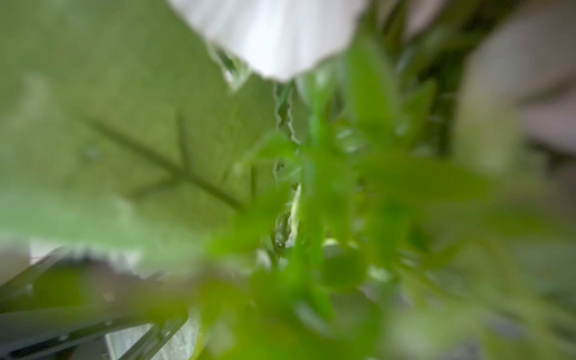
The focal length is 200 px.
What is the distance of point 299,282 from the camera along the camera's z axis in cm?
8.3

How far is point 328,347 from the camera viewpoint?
0.06 m

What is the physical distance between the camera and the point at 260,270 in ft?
0.29
